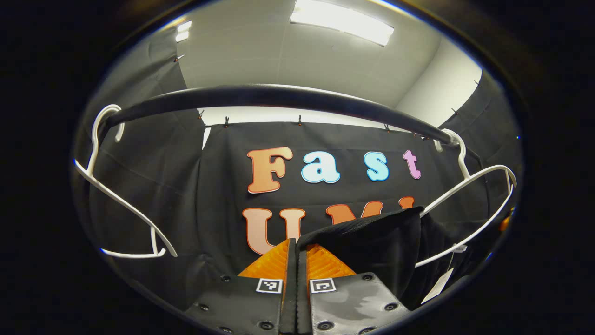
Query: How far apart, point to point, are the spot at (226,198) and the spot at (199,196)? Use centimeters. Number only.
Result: 14.7
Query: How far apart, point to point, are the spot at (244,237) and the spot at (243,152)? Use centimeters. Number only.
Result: 47.9
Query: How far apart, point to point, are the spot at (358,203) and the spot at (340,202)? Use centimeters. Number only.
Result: 8.9
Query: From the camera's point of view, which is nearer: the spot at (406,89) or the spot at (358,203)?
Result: spot at (358,203)
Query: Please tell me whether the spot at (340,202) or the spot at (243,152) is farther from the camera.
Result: spot at (243,152)
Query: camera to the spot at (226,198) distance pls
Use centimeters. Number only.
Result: 65.2
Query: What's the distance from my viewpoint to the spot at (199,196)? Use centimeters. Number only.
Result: 62.1
